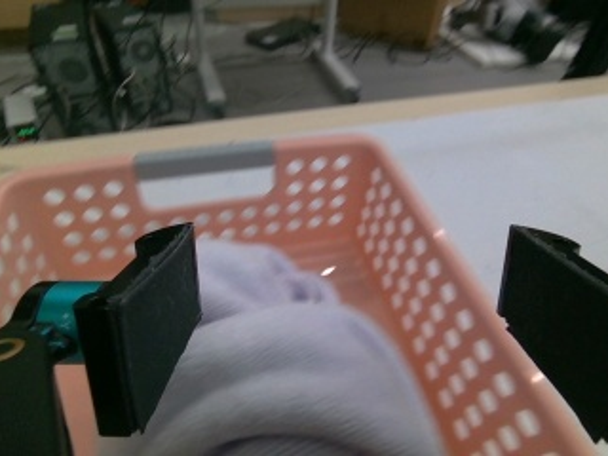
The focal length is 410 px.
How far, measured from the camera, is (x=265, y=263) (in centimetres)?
21.2

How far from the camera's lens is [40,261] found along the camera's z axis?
236mm

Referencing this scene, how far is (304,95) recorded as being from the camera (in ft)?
5.957

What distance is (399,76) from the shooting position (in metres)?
2.003

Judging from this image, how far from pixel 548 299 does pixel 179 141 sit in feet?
1.270

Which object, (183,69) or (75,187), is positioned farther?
(183,69)

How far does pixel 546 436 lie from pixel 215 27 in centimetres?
256.5

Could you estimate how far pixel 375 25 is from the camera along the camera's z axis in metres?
2.286

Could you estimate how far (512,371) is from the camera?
15.9 cm

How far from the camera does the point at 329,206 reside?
28.2 cm

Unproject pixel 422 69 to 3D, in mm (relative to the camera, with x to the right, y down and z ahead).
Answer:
(606, -810, 2090)

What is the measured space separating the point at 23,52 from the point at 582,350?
8.524 feet

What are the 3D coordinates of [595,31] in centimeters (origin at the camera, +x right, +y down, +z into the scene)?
(88.2, -59.5, 122.4)

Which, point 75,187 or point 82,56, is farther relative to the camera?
point 82,56

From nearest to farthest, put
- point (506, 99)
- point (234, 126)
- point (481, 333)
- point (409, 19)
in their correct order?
point (481, 333) < point (234, 126) < point (506, 99) < point (409, 19)

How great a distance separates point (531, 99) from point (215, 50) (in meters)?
1.900

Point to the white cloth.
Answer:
(304, 380)

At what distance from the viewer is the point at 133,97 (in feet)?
4.963
